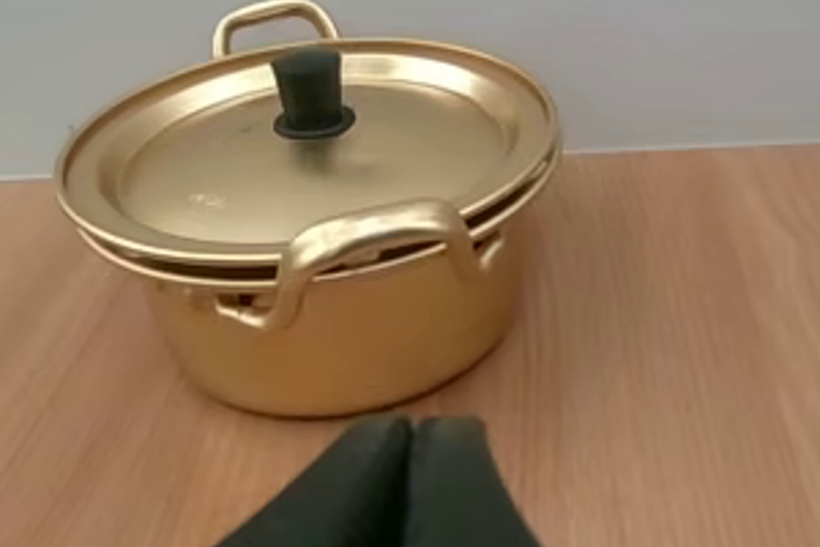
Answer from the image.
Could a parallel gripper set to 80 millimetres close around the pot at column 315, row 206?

no

